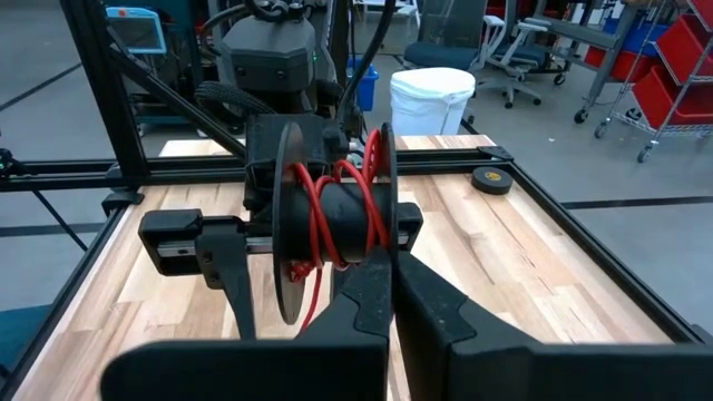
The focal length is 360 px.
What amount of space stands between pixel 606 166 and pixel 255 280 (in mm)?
2789

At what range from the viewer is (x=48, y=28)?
4.577 meters

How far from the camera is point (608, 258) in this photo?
53.6 cm

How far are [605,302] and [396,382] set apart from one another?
31.8cm

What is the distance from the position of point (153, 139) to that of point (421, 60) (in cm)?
196.5

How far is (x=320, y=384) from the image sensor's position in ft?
0.118

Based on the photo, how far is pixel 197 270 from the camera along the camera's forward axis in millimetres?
252

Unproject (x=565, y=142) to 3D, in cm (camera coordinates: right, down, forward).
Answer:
(162.0, -47.2, 280.5)

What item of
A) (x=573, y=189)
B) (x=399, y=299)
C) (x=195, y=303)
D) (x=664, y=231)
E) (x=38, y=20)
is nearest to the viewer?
(x=399, y=299)

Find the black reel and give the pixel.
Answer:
(333, 223)

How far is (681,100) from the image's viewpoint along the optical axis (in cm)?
243.5

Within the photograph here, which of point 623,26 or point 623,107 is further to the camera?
point 623,107

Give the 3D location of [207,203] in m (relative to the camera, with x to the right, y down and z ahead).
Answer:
(-0.258, 0.002, 0.616)

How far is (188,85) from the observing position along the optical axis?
2452 mm

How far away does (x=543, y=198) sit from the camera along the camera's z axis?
67.0 centimetres

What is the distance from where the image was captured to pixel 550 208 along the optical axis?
0.649 meters

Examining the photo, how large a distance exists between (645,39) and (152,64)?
3.453 metres
